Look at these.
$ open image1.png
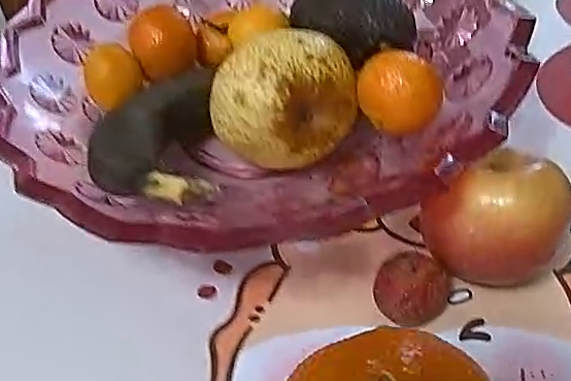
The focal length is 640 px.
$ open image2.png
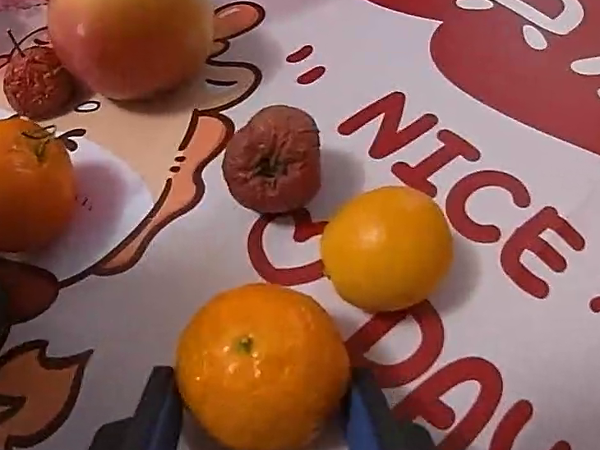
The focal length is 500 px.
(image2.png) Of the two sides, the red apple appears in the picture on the left.
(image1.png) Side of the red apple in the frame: right.
